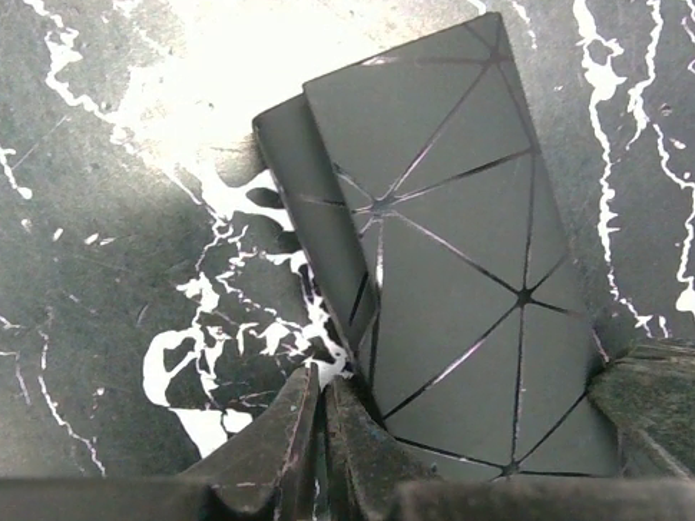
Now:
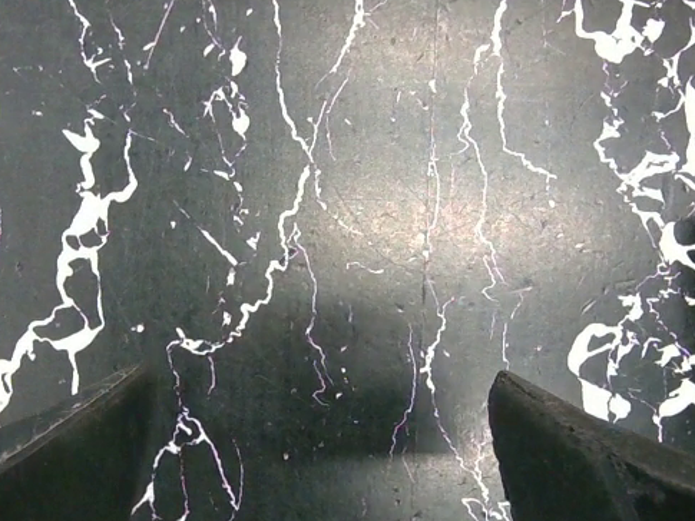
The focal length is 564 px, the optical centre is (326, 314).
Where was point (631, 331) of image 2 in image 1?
[213, 326]
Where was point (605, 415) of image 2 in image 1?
[223, 439]
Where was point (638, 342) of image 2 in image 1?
[228, 337]
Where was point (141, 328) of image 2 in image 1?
out of view
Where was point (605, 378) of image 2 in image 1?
[205, 396]
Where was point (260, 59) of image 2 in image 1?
out of view
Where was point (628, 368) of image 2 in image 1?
[229, 373]
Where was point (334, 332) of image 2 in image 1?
out of view
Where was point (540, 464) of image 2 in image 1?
on the gripper
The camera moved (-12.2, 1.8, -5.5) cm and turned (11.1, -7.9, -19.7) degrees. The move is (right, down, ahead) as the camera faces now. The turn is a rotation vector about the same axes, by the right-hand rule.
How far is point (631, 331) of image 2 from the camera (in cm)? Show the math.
Match in image 1: (213, 326)
Lens distortion: small
With the camera's turn undone = (213, 326) rotated by (-11.1, 7.9, 19.7) degrees = (274, 408)
Parallax in x = 274 − 631 = -357 px
Pixels from centre = 274 − 326 = -52 px
Depth = (focal length × move right − pixels from centre × move ahead) ÷ parallax = (564 × (-12.2) − (-52) × (-5.5)) ÷ (-357) = (-6880.8 − 286) ÷ (-357) = -7166.8 ÷ (-357) = 20.1 cm
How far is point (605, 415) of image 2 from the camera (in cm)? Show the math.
Match in image 1: (223, 439)
Lens distortion: small
With the camera's turn undone = (223, 439) rotated by (-11.1, 7.9, 19.7) degrees = (241, 523)
Parallax in x = 241 − 605 = -364 px
Pixels from centre = 241 − 326 = -85 px
Depth = (focal length × move right − pixels from centre × move ahead) ÷ parallax = (564 × (-12.2) − (-85) × (-5.5)) ÷ (-364) = (-6880.8 − 467.5) ÷ (-364) = -7348.3 ÷ (-364) = 20.2 cm
